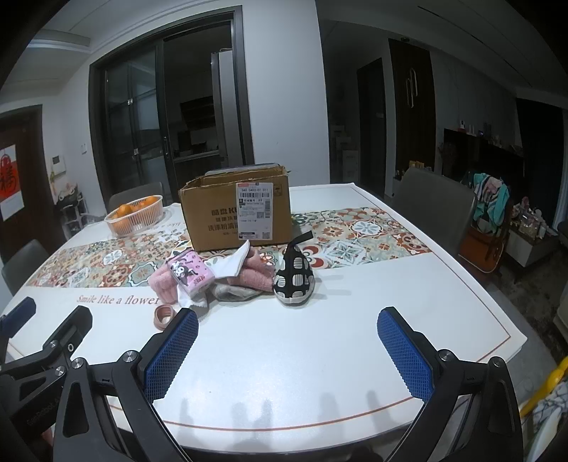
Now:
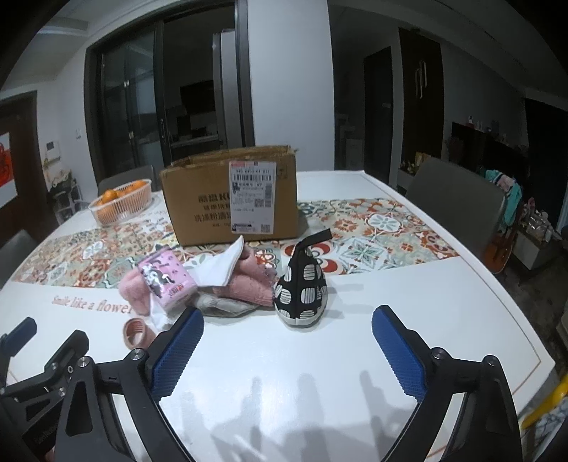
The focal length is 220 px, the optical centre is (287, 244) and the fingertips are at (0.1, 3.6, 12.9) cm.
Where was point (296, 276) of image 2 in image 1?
[288, 266]
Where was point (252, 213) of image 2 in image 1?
[255, 223]
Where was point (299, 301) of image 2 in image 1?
[291, 284]
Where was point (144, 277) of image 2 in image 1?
[173, 271]
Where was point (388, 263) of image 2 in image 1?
[366, 259]
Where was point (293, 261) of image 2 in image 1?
[286, 255]
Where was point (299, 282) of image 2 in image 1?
[291, 270]
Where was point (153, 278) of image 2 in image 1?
[181, 271]
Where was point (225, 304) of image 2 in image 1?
[237, 289]
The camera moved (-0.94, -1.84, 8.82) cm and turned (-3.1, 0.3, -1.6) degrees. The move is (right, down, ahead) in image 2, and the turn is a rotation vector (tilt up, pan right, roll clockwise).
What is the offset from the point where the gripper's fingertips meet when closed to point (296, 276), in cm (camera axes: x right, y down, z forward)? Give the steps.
Same point in image 1: (288, 266)
Lens distortion: small
With the camera's turn undone = (288, 266) rotated by (3.1, -0.3, 1.6) degrees = (286, 254)
Parallax in y = 254 - 276 = -22 px
Pixels from centre = 254 - 244 = 10 px
Depth = (focal length * move down - pixels from centre * move ahead) / parallax = (220 * (-1.84) - 10 * 8.82) / (-22) = (-404.8 - 88.2) / (-22) = -493 / (-22) = 22.4 cm
Right of the camera = (x - centre x) * depth / focal length = (296 - 287) * 22.4 / 220 = 0.9 cm
Down from the camera = (y - centre y) * depth / focal length = (276 - 244) * 22.4 / 220 = 3.3 cm
Offset = (right, down, depth) - fingertips = (0.9, 3.3, 22.4) - (0.1, 3.6, 12.9) = (0.8, -0.3, 9.5) cm
Between the fingers? no
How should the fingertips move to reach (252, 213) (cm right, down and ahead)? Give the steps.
Same point in image 1: (255, 223)
Lens distortion: small
With the camera's turn undone = (255, 223) rotated by (3.1, -0.3, 1.6) degrees = (254, 210)
Parallax in y = 210 - 213 = -3 px, too small to triangulate
Estimated depth ~ 35.6 cm
Right of the camera = (x - centre x) * depth / focal length = (252 - 287) * 35.6 / 220 = -5.7 cm
Down from the camera = (y - centre y) * depth / focal length = (213 - 244) * 35.6 / 220 = -5.0 cm
Offset = (right, down, depth) - fingertips = (-5.7, -5.0, 35.6) - (0.1, 3.6, 12.9) = (-5.8, -8.6, 22.7) cm
Between the fingers? no
